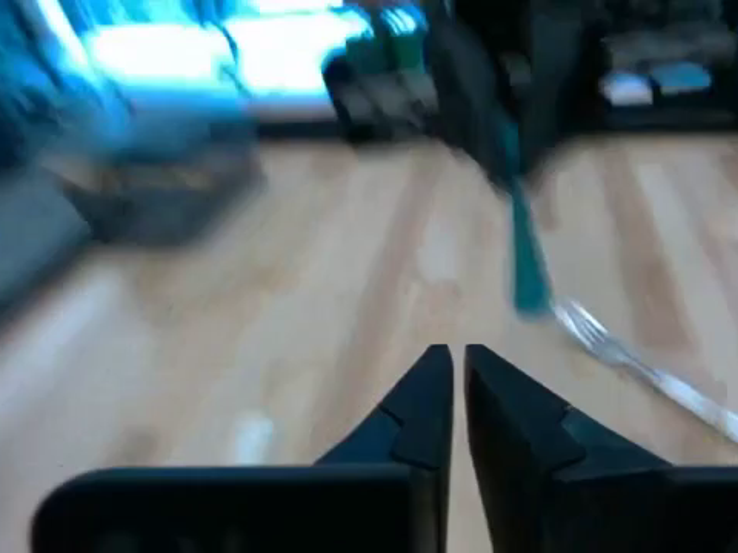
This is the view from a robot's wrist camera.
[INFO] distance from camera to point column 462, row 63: 203 mm
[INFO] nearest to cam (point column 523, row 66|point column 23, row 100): point column 523, row 66
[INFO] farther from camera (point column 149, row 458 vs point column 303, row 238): point column 303, row 238
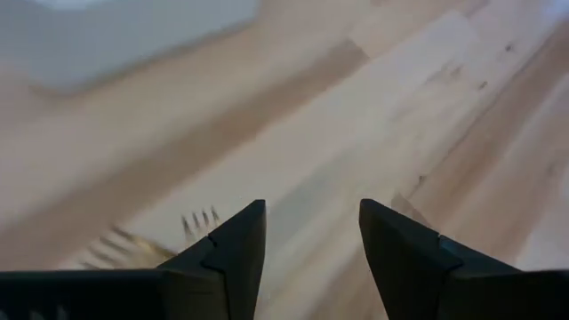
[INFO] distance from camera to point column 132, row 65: 203 mm
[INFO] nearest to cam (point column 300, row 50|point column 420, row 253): point column 420, row 253
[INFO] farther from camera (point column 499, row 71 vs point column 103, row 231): point column 499, row 71
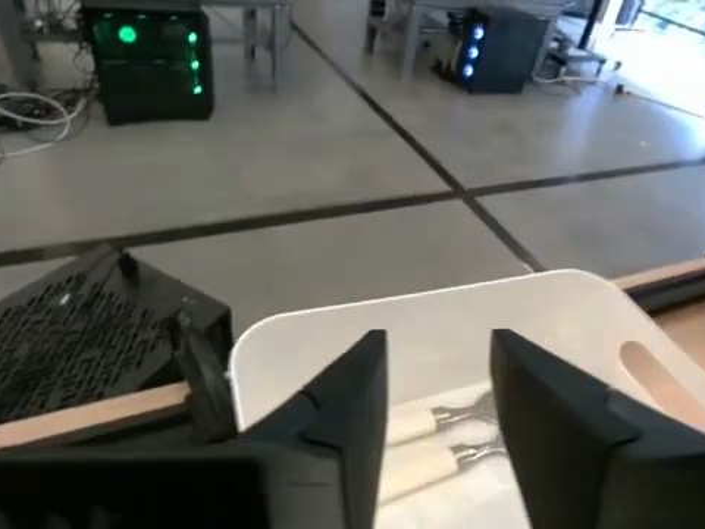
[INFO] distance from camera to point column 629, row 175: 2418 mm
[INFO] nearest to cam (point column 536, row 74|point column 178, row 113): point column 178, row 113
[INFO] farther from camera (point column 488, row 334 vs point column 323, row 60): point column 323, row 60
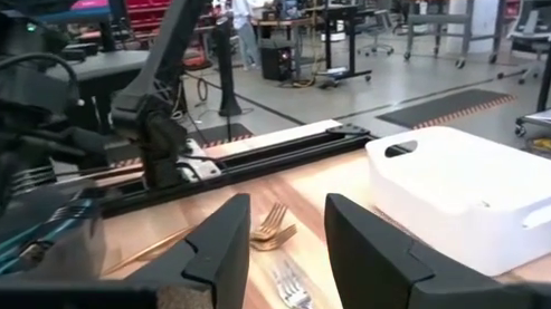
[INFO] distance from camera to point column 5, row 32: 346 mm
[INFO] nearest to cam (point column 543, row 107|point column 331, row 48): point column 543, row 107
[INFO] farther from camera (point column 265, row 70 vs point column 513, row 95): point column 265, row 70
